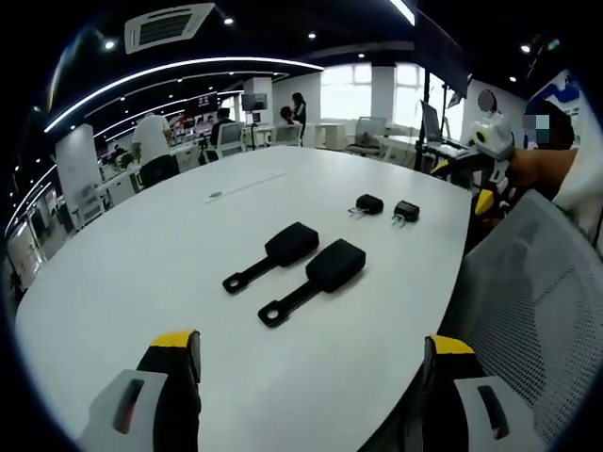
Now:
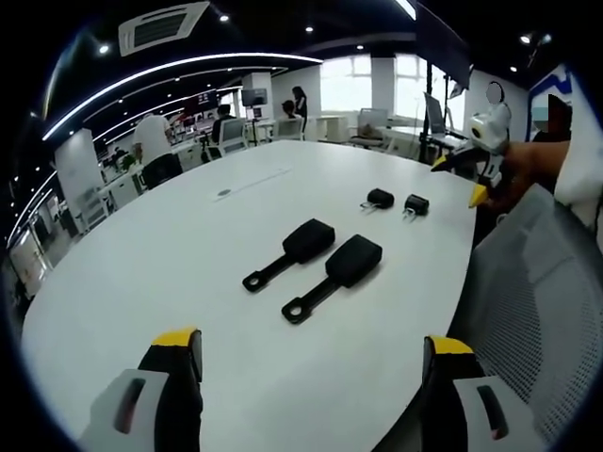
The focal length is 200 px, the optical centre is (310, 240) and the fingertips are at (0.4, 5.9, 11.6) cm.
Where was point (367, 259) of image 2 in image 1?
[350, 264]
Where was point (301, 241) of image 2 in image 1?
[285, 244]
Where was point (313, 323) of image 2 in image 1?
[291, 327]
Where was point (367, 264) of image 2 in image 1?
[350, 269]
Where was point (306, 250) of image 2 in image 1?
[291, 252]
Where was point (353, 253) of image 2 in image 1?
[335, 258]
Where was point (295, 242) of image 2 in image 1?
[278, 245]
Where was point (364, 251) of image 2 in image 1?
[346, 256]
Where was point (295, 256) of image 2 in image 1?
[277, 259]
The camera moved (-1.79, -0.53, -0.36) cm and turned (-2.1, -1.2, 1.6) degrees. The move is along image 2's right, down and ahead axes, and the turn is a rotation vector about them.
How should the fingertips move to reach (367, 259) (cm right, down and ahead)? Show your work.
In image 1: (350, 264)
Lens distortion: too large to triangulate
Estimated depth ≈ 25.1 cm
Right of the camera ≈ 7.4 cm
Down from the camera ≈ 2.5 cm
From the fingertips = (right, down, depth) − fingertips = (7.4, 2.5, 25.1) − (0.4, 5.9, 11.6) = (7.0, -3.4, 13.5) cm
Between the fingers? no
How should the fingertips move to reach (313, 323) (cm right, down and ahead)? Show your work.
In image 1: (291, 327)
Lens distortion: too large to triangulate
Estimated depth ≈ 20.8 cm
Right of the camera ≈ 0.3 cm
Down from the camera ≈ 9.2 cm
From the fingertips = (right, down, depth) − fingertips = (0.3, 9.2, 20.8) − (0.4, 5.9, 11.6) = (-0.1, 3.3, 9.2) cm
Between the fingers? no
